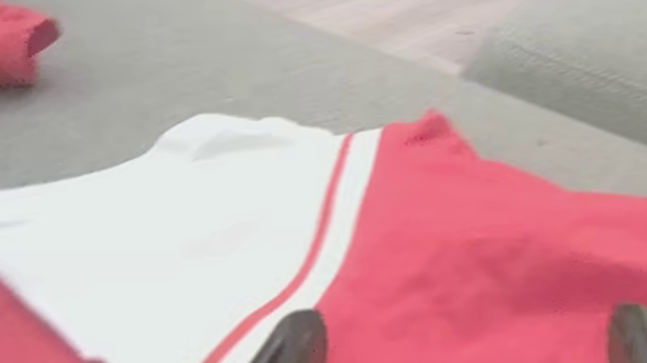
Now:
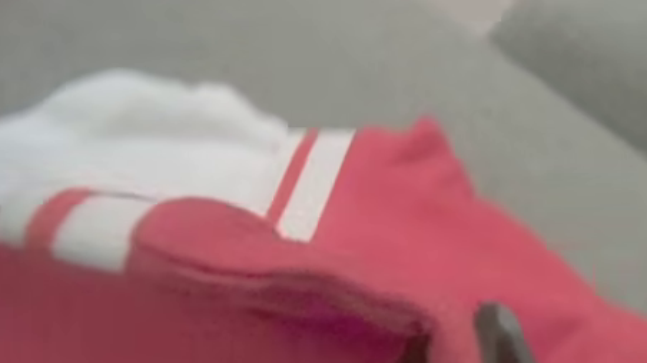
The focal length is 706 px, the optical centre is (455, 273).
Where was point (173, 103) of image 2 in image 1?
[247, 131]
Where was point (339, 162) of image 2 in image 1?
[374, 147]
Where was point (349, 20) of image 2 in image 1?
[349, 70]
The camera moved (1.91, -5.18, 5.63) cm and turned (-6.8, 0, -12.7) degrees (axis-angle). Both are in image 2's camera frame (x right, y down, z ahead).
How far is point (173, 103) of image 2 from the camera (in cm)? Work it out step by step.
In image 1: (247, 131)
Lens distortion: small
Without the rotation = (247, 131) rotated by (6.8, 0, 12.7) degrees = (287, -3)
Shift in x = 287 - 173 = 114 px
Pixels from centre = 287 - 455 = -168 px
Depth = (focal length * move right - pixels from centre * move ahead) / shift = (706 * 1.91 - (-168) * 5.63) / 114 = (1348.46 - (-945.84)) / 114 = 2294.3 / 114 = 20.1 cm
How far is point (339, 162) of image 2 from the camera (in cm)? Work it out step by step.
In image 1: (374, 147)
Lens distortion: small
Without the rotation = (374, 147) rotated by (6.8, 0, 12.7) degrees = (412, 44)
Shift in y = 44 - 162 = -118 px
Pixels from centre = 44 - 273 = -229 px
Depth = (focal length * move down - pixels from centre * move ahead) / shift = (706 * (-5.18) - (-229) * 5.63) / (-118) = (-3657.08 - (-1289.27)) / (-118) = -2367.81 / (-118) = 20.1 cm
